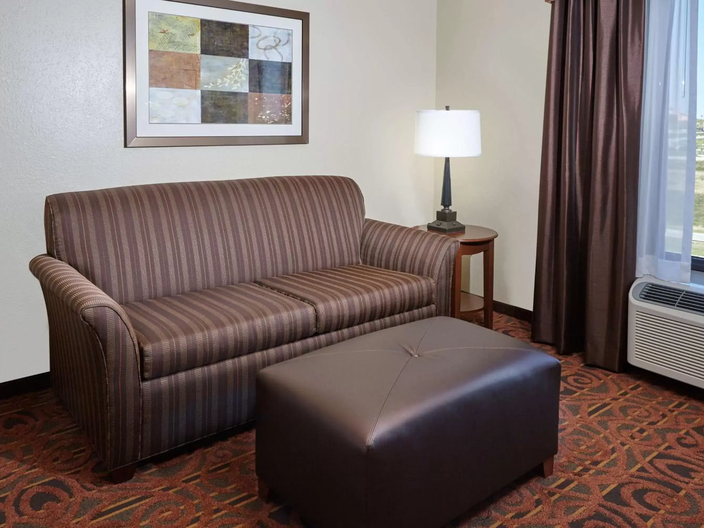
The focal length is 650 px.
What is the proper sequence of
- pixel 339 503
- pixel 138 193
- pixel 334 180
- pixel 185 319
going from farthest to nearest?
pixel 334 180 → pixel 138 193 → pixel 185 319 → pixel 339 503

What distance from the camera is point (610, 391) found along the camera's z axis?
9.38 ft

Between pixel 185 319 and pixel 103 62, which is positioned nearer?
pixel 185 319

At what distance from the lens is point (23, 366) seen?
2.85 meters

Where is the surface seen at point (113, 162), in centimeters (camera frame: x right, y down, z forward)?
(-108, -46, 297)

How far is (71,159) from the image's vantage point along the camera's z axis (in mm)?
2840

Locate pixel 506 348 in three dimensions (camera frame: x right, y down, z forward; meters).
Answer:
(0.50, 0.27, 2.11)

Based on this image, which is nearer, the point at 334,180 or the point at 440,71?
the point at 334,180

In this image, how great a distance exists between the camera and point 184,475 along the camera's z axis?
7.16 ft

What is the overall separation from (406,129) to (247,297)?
1874 mm

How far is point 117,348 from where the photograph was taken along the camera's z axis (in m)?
2.05

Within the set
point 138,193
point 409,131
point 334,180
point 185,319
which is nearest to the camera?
point 185,319

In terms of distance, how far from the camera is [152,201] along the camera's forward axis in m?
2.79

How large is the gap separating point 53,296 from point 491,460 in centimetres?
157

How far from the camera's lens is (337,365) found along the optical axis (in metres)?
1.97

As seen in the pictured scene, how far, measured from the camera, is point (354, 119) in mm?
3797

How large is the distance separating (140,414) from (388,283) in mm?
1209

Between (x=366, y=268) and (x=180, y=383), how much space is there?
122 cm

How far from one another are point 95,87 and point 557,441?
2.35 m

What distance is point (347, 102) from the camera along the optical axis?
147 inches

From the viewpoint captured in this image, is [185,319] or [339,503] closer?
[339,503]

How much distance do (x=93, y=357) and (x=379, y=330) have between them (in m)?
1.09

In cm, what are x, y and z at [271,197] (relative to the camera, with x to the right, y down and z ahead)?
(-39, -32, 314)
